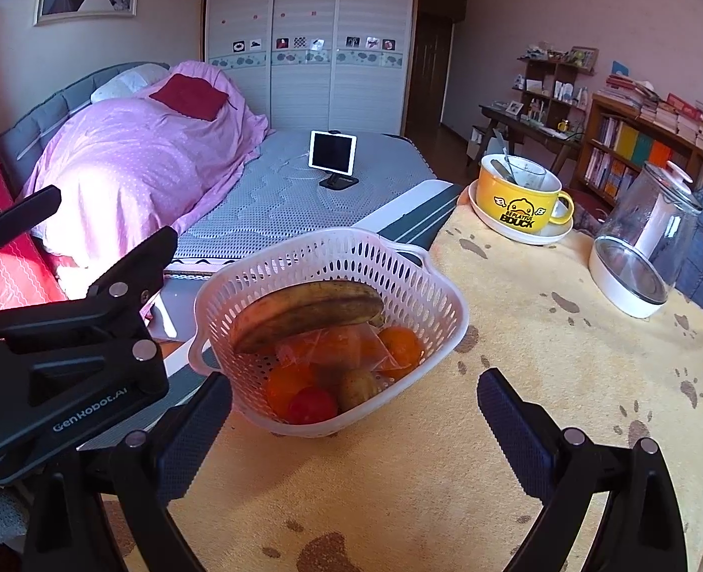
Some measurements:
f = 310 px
<question>The saucer located at 546,237 is how far from the camera in cm? Just the number.</question>
<answer>35.8</answer>
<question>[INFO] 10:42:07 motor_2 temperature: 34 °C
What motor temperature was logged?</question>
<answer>The logged temperature of motor_2 was 34 °C.</answer>
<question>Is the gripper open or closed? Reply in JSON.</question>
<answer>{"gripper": "open"}</answer>
<question>What is the depth value of the spot at 559,407 in cm? Just the number.</question>
<answer>21.0</answer>
<question>Nearer to camera: the spot at 580,96, or the spot at 360,307?</question>
<answer>spot at 360,307</answer>
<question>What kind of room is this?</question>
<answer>It is a bedroom.</answer>
<question>Please identify which of the spot at 200,162 and the spot at 358,24 is nearest the camera.</question>
<answer>spot at 200,162</answer>
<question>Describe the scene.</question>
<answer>A white plastic basket of fruit sits on a yellow cloth with brown paw prints, near a yellow duck mug on a saucer and a clear pitcher. Behind it is a bed with pink bedding and a tablet on a stand. Wardrobe doors and shelves of books stand at the back of the room, and black gripper jaws show in the foreground.</answer>
